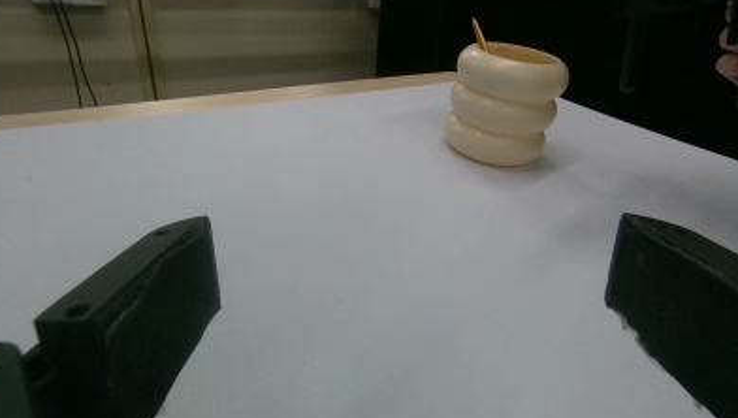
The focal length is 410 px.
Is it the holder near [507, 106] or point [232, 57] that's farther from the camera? point [232, 57]
